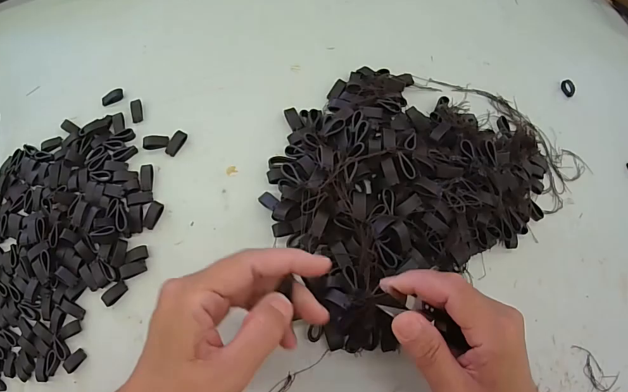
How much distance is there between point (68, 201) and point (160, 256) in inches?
4.08

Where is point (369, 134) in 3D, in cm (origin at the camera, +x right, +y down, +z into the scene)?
(4.5, -5.1, 31.1)

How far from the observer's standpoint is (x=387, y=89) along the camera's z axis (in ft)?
1.11

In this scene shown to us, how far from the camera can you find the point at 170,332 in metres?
0.17

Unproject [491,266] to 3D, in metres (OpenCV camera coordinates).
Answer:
(0.152, 0.055, 0.304)

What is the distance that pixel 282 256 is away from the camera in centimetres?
20.1

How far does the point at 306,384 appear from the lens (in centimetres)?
26.0

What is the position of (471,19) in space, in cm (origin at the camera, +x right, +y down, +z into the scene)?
(19.1, -22.3, 41.4)

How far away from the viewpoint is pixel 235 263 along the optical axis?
0.19 m

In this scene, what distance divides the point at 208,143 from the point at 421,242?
0.19 metres

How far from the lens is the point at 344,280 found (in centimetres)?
26.7

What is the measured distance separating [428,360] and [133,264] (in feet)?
0.74

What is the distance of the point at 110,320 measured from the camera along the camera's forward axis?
0.867 ft

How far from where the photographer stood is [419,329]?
0.670 feet

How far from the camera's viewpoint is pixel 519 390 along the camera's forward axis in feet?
0.59
